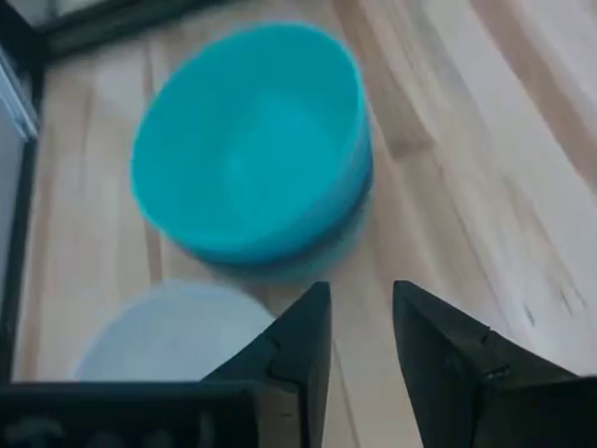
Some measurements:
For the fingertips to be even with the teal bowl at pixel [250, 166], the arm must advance 194 mm.
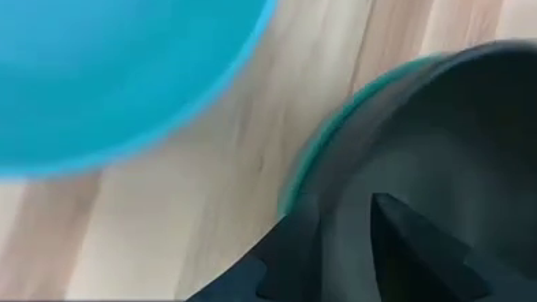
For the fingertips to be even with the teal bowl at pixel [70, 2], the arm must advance 88 mm.
